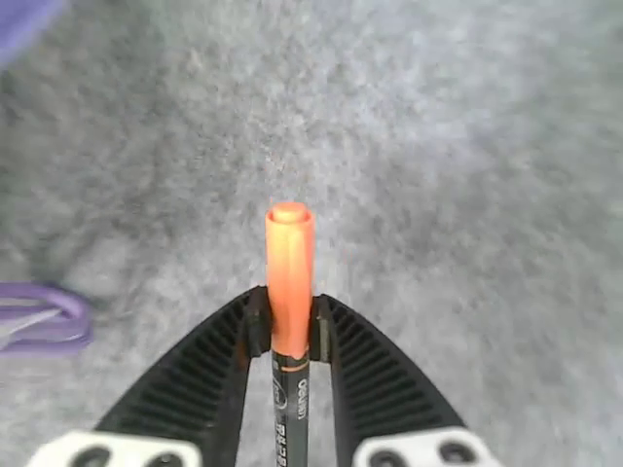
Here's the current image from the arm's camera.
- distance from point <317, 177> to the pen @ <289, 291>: 0.062 metres
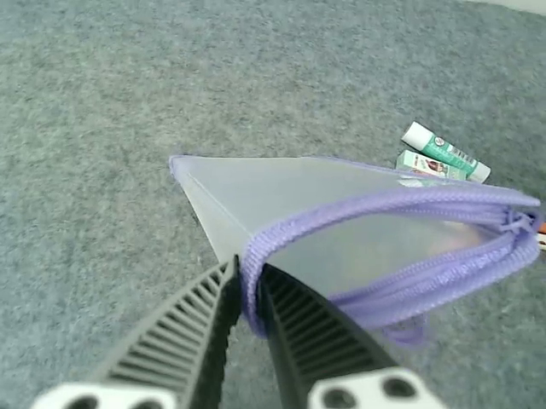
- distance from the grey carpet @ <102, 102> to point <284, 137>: 0.157 metres
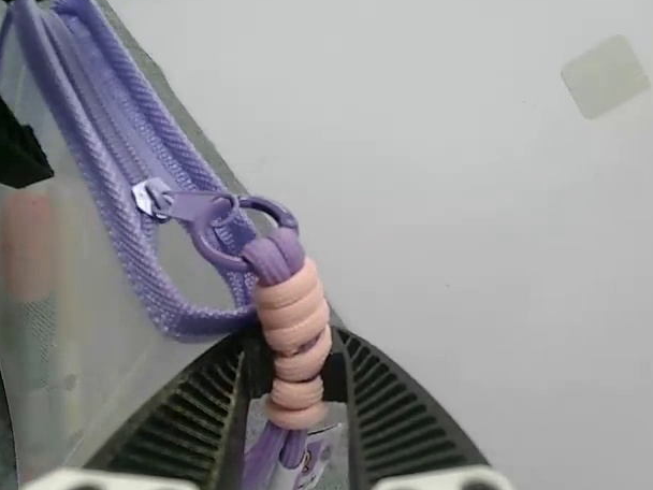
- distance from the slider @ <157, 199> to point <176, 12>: 0.524 metres
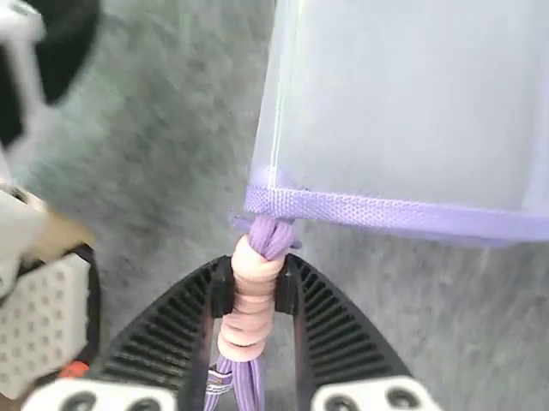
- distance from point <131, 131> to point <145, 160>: 0.016 metres
